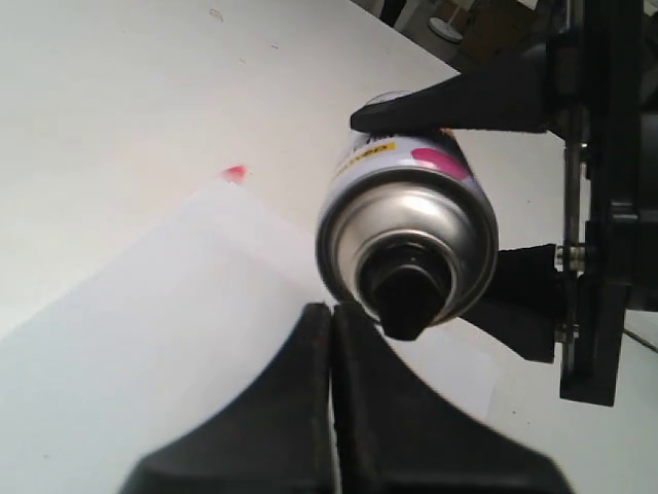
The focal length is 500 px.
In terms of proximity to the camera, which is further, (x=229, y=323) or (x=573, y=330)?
(x=229, y=323)

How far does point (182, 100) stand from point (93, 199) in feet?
0.456

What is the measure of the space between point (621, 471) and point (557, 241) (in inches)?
9.36

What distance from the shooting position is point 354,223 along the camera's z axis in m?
0.147

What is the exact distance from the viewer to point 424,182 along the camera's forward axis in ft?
0.479

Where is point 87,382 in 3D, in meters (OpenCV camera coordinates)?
(-0.112, 0.074, 0.240)

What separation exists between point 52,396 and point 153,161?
17.8 centimetres

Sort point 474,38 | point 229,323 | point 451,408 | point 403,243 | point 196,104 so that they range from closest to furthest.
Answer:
1. point 451,408
2. point 403,243
3. point 229,323
4. point 196,104
5. point 474,38

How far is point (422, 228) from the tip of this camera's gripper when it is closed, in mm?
44

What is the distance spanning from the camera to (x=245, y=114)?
44.6 centimetres

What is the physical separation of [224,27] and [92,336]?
1.282 feet

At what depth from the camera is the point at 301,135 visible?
0.460 meters

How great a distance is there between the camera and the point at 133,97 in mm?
399

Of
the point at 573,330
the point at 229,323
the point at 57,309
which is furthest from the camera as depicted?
the point at 229,323

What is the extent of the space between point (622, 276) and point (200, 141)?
1.037 ft

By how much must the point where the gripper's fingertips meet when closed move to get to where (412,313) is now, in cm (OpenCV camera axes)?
(2.1, -0.8, 1.3)

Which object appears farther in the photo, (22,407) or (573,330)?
(22,407)

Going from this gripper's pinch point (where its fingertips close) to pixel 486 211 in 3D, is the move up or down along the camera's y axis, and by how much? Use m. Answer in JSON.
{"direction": "up", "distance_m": 0.035}

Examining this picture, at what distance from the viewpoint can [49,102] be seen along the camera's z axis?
36.2 centimetres

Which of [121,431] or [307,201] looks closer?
[121,431]

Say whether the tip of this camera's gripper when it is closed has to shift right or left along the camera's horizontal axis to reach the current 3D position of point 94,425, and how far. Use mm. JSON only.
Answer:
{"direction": "left", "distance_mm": 106}

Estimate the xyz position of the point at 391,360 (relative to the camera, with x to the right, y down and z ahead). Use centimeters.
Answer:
(1.1, 2.4, 8.9)

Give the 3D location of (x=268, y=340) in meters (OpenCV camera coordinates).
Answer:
(-0.034, 0.067, 0.294)

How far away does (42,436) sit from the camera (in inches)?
8.58

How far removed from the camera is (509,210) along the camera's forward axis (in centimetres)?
52.7

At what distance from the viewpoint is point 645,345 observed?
0.466 meters

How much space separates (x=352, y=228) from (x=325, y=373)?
0.067 metres
